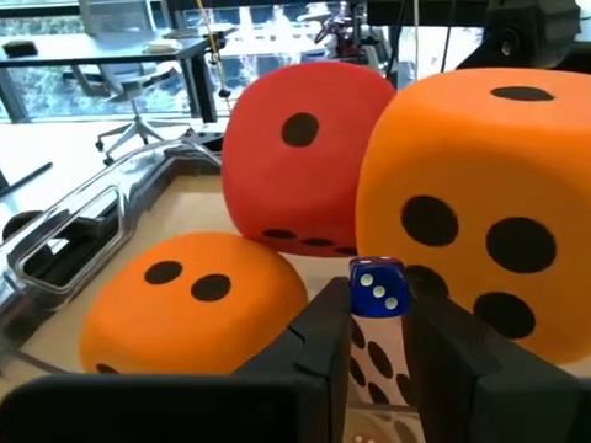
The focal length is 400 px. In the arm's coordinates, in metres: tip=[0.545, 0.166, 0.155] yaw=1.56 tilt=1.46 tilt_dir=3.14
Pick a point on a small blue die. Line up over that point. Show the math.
Small blue die: at (377, 289)
Where the gripper would land: (369, 295)
Offset right in the picture ~ 0.002 m
Offset up in the picture ~ -0.005 m
Picture right, in the arm's axes = (cos(yaw), sin(yaw)) = (cos(1.56), sin(1.56)) = (0.011, 1.000)
Picture up, in the arm's axes = (-sin(yaw), cos(yaw)) = (-1.000, 0.011)
Move = offset right * picture right + offset up * picture up = 0.002 * (0.011, 1.000) + (-0.005) * (-1.000, 0.011) = (0.005, 0.002) m
New position = tip + move = (0.545, 0.166) + (0.005, 0.002) = (0.550, 0.168) m
Length of the move = sqrt(0.005**2 + 0.002**2) = 0.005 m
Already lined up (within 0.02 m)? 0.005 < 0.02, so yes
